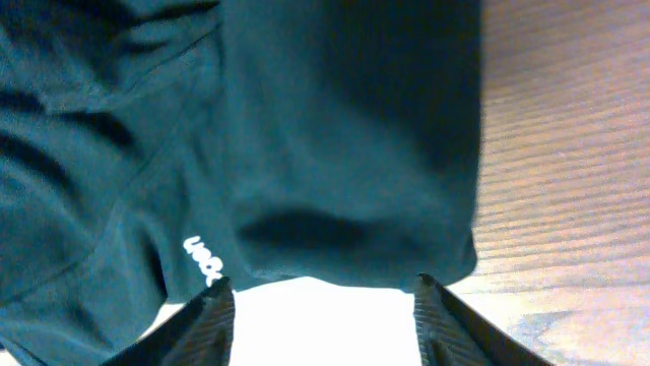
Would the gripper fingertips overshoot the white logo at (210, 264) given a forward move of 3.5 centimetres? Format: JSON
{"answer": false}
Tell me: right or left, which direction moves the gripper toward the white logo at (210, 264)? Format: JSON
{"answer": "left"}
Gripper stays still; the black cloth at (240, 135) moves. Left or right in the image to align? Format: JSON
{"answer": "right"}
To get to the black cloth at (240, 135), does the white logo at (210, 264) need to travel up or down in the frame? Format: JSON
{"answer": "up"}
